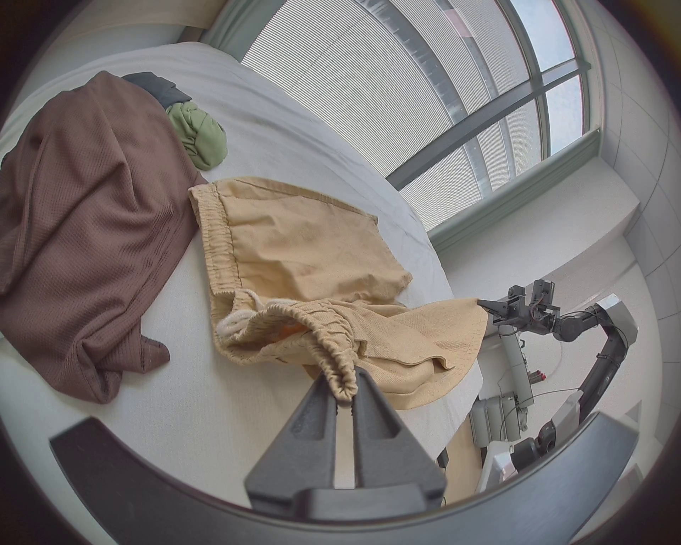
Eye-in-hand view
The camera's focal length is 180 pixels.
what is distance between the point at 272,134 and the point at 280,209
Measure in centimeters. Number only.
28.0
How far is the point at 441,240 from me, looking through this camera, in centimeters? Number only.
180.9
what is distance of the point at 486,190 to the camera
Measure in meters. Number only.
1.420
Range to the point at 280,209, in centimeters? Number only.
24.9
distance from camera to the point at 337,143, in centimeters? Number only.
77.5
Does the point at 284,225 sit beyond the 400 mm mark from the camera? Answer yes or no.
no
